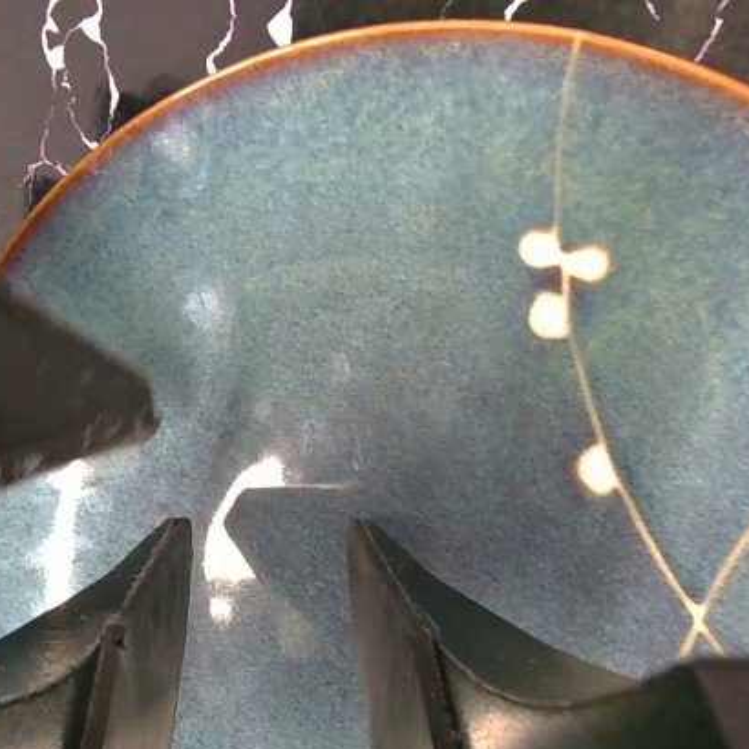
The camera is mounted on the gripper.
The round teal plate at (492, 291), relative to the gripper: left side or right side?

right

The round teal plate: still ahead of the fingertips after they advance 6.4 centimetres in the direction they face?

no

